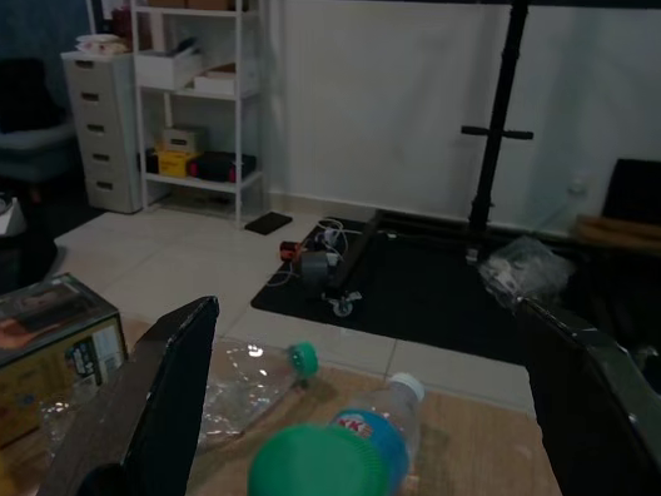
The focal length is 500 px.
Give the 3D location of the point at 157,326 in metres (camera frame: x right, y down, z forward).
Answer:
(-0.031, 0.014, 0.088)

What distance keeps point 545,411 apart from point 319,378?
0.330 metres

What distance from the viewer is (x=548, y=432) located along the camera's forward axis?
0.301 feet

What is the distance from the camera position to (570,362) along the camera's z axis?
82 millimetres

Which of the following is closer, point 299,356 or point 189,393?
point 189,393

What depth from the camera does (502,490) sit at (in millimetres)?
328

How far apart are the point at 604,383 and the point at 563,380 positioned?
0.49 inches

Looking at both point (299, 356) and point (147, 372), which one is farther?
point (299, 356)

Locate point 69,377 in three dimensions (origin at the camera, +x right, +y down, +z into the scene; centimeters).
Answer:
(-20.4, 10.1, 38.6)

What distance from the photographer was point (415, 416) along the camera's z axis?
1.110 ft

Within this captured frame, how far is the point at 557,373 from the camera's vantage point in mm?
87

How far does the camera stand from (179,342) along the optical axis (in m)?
0.082

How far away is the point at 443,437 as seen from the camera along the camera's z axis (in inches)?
14.46

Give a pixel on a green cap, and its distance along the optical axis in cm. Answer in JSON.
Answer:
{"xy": [316, 494], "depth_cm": 10.9}

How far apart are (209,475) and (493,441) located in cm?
20.4

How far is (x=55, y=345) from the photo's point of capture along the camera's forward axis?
372 millimetres

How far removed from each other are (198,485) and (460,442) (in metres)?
0.185

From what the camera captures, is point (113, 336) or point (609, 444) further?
point (113, 336)
